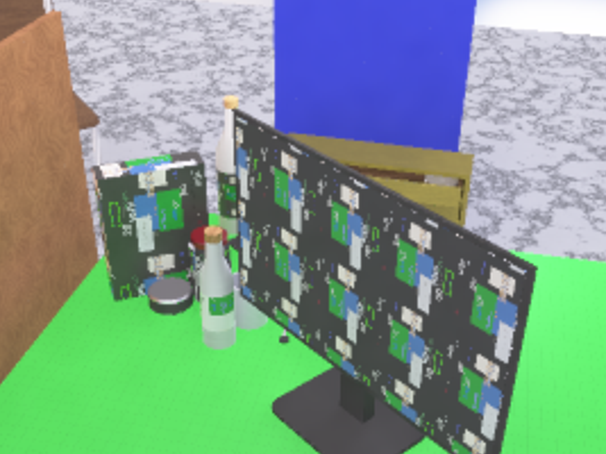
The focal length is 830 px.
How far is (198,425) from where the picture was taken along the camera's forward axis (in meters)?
1.323

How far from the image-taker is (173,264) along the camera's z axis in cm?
161.9

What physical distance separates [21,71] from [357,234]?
84.1 cm

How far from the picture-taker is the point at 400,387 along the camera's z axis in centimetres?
118.3

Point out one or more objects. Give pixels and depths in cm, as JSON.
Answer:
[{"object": "box", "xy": [150, 219], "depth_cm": 155.2}, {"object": "can", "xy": [171, 296], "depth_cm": 156.9}, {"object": "bottle", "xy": [216, 293], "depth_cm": 142.6}, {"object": "monitor", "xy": [377, 307], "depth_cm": 116.4}]

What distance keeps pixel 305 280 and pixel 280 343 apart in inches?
10.08

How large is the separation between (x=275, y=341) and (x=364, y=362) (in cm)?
30.9

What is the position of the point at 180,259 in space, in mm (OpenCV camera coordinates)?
(-237, 66, 1620)

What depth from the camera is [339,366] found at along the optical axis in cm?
129.3

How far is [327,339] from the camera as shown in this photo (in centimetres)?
129.2

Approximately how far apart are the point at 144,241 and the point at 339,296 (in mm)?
496

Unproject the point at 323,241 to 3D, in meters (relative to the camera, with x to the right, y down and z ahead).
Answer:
(0.030, 0.023, 1.215)

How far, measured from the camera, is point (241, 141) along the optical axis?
1.298 metres

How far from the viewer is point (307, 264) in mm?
1268

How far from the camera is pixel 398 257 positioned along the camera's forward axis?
43.03 inches
